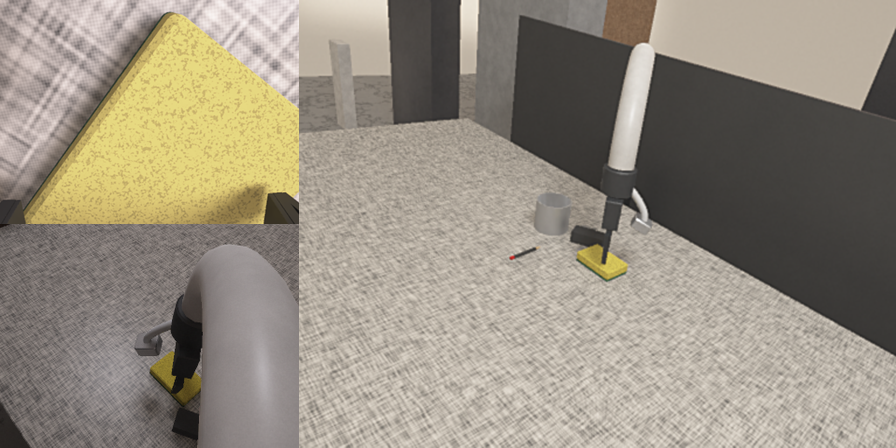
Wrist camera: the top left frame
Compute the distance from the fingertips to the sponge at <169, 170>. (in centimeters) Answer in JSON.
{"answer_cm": 1.4}

